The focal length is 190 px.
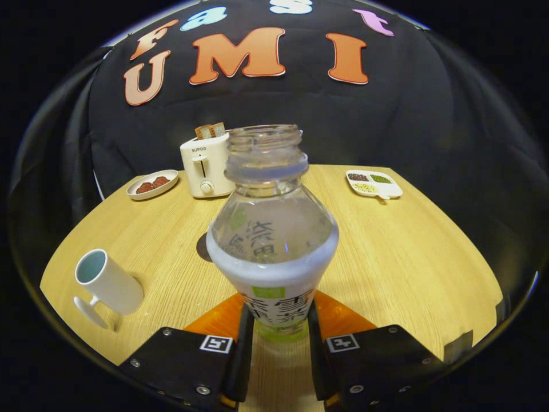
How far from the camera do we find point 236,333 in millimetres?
78

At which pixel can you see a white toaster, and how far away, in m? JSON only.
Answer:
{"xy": [206, 166], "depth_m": 0.390}

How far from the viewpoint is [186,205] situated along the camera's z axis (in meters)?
0.428

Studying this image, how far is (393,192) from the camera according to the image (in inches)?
15.80

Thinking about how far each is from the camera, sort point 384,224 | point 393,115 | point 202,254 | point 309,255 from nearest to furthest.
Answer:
point 309,255 < point 202,254 < point 384,224 < point 393,115

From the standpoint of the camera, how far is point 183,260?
25.0 centimetres

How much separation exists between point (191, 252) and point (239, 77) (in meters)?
0.619

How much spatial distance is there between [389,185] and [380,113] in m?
0.317

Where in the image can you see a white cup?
(110,284)

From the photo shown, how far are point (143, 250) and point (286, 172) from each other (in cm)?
32.9

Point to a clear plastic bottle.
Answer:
(273, 240)

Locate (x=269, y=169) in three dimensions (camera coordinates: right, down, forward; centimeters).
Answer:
(-0.2, -1.4, 6.1)

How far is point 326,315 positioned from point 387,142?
2.224ft

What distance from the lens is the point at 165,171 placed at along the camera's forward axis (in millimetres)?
594

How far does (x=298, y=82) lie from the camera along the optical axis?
477 mm

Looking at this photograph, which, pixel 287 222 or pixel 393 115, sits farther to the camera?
pixel 393 115

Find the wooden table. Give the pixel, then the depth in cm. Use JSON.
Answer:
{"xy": [413, 257], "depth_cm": 23.3}

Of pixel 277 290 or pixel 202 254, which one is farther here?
pixel 202 254

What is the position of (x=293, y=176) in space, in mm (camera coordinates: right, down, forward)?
(6, -12, 64)

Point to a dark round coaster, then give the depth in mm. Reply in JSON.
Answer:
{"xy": [202, 249], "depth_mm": 276}

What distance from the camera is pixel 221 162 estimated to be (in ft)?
1.297

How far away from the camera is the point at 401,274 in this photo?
20.6 cm
